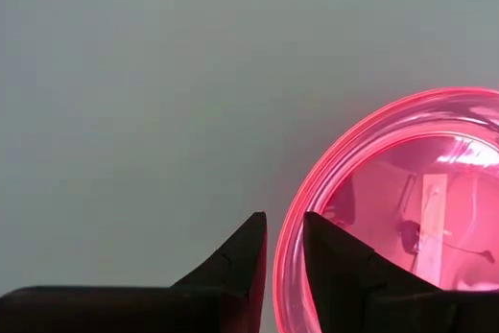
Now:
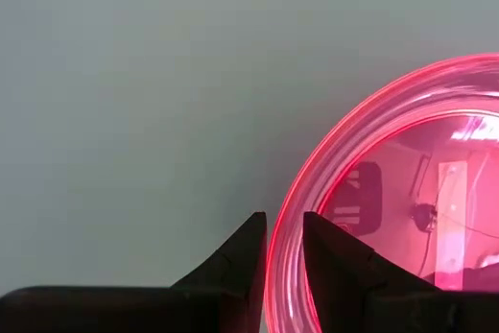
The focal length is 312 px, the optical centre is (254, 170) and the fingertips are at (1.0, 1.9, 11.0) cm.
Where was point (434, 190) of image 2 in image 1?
[419, 209]
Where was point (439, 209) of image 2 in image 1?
[424, 228]
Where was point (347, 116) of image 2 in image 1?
[347, 131]
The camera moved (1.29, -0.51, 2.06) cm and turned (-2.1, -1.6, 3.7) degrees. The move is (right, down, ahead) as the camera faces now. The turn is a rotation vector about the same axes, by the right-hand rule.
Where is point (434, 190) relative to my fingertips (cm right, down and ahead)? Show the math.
In image 1: (419, 209)
Lens distortion: small
Corrected for the turn = (419, 209) rotated by (2.1, 1.6, -3.7) degrees = (432, 187)
Parallax in y = 187 - 190 = -3 px, too small to triangulate
Estimated depth ≈ 13.5 cm
Right of the camera = (x - centre x) * depth / focal length = (434 - 254) * 13.5 / 312 = 7.8 cm
Down from the camera = (y - centre y) * depth / focal length = (190 - 170) * 13.5 / 312 = 0.9 cm
Offset = (right, down, depth) - fingertips = (7.8, 0.9, 13.5) - (1.0, 1.9, 11.0) = (6.8, -1.0, 2.5) cm
Between the fingers? no
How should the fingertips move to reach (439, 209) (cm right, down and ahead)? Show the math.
In image 1: (424, 228)
Lens distortion: small
Corrected for the turn = (424, 228) rotated by (2.1, 1.6, -3.7) degrees = (438, 206)
Parallax in y = 206 - 209 = -3 px, too small to triangulate
Estimated depth ≈ 13.6 cm
Right of the camera = (x - centre x) * depth / focal length = (439 - 254) * 13.6 / 312 = 8.1 cm
Down from the camera = (y - centre y) * depth / focal length = (209 - 170) * 13.6 / 312 = 1.7 cm
Offset = (right, down, depth) - fingertips = (8.1, 1.7, 13.6) - (1.0, 1.9, 11.0) = (7.1, -0.2, 2.6) cm
Between the fingers? no
